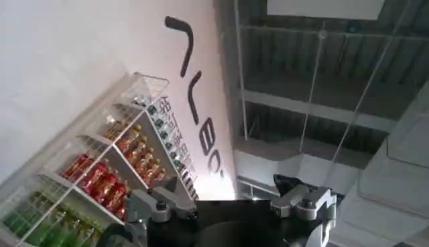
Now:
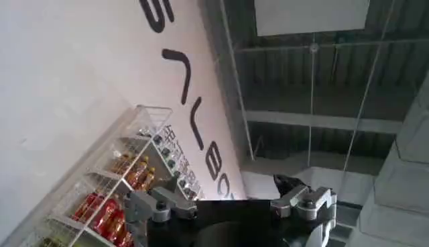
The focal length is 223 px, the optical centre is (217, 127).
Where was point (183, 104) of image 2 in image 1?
[182, 76]
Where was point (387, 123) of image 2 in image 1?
[382, 121]
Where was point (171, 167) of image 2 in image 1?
[163, 138]
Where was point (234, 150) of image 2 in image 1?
[229, 128]
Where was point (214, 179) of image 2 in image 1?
[205, 154]
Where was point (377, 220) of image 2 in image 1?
[355, 210]
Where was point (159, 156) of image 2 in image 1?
[152, 126]
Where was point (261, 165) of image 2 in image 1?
[254, 146]
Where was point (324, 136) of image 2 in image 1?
[319, 126]
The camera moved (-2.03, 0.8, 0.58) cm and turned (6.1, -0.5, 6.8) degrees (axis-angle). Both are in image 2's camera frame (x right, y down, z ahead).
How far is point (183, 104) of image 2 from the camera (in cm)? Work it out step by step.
In image 1: (182, 76)
Lens distortion: small
Without the rotation = (182, 76) rotated by (-6.1, 0.5, -6.8) degrees = (180, 105)
Disparity in x = 180 − 183 = -3 px, too small to triangulate
Depth by eye ≈ 148.9 cm
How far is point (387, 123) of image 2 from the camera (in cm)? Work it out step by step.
In image 1: (382, 121)
Lens distortion: small
Without the rotation = (382, 121) rotated by (-6.1, 0.5, -6.8) degrees = (384, 125)
Disparity in x = 384 − 387 = -3 px, too small to triangulate
Depth by eye ≈ 163.2 cm
